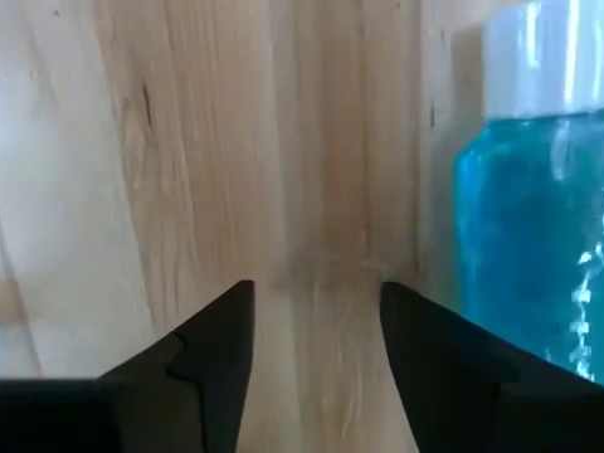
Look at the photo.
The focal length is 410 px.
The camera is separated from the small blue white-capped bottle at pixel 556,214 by 8.9cm.
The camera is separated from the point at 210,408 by 6.3cm.
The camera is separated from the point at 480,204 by 9.3cm.
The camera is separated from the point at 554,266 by 9.1cm.
